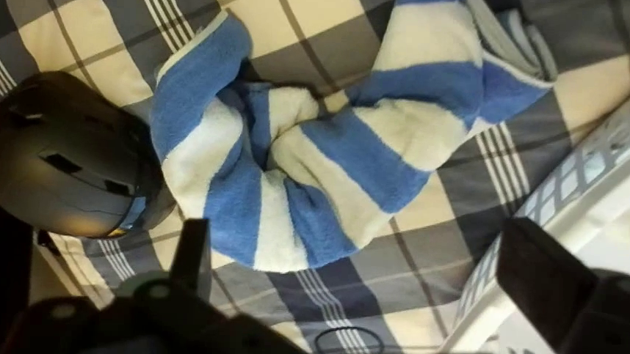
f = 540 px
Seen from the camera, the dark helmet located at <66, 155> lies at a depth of 70 centimetres.
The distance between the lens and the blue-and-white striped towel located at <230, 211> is 61 centimetres.
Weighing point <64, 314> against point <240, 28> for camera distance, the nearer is point <64, 314>.
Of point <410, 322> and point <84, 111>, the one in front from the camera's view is point <84, 111>.
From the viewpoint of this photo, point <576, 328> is 10 centimetres away.
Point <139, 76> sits 74 centimetres from the camera.
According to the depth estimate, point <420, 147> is 61 centimetres from the camera.
